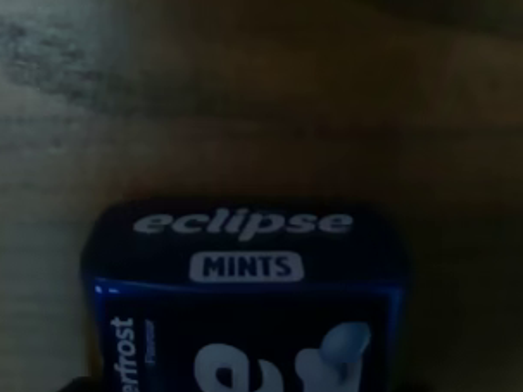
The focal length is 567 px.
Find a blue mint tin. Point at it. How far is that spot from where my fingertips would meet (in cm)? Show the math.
Where the fingertips would meet: pixel (255, 383), depth ≈ 9.9 cm
Blue mint tin: pixel (244, 344), depth ≈ 7.1 cm
Forward = object depth - fingertip depth = 7.1 - 9.9 = -2.8 cm
Right of the fingertips ≈ -0.2 cm
Down from the fingertips ≈ -1.3 cm
Straight-line distance = √(forward² + right² + down²) = √((-2.8)² + (-0.2)² + (-1.3)²) = 3.1 cm
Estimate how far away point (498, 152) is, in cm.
8.2
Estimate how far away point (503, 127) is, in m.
0.080
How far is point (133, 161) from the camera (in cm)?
8.1
